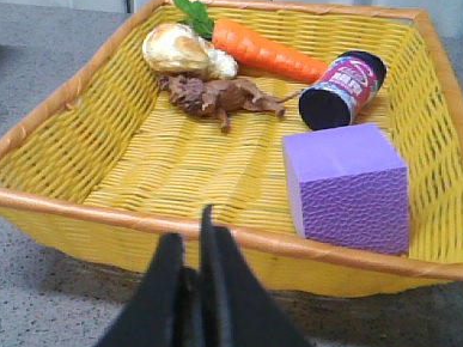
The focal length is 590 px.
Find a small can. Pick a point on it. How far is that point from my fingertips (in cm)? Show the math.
Where the fingertips would meet: at (200, 276), depth ≈ 11.7 cm
Small can: at (330, 103), depth ≈ 48.6 cm
Ahead = object depth - fingertip depth = 48.6 - 11.7 = 36.9 cm
Right of the fingertips ≈ 11.7 cm
Down from the fingertips ≈ -4.1 cm
Distance = sqrt(ahead^2 + right^2 + down^2) = sqrt(36.9^2 + 11.7^2 + (-4.1)^2) = 38.9 cm
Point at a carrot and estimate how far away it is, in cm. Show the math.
Pixel: (232, 37)
Opposite edges: (236, 59), (250, 28)
Span in the image = sqrt((250 - 236)^2 + (59 - 28)^2) = 34 px
Real span ≈ 3.4 cm
Depth = focal length * real span / span in the image = 590 * 3.4 / 34 = 59.0 cm
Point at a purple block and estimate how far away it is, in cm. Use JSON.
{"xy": [347, 175], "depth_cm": 32.7}
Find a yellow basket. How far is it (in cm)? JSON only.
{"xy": [105, 169], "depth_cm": 45.3}
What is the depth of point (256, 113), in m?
0.539
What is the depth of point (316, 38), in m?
0.612
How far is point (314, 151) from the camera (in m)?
0.356
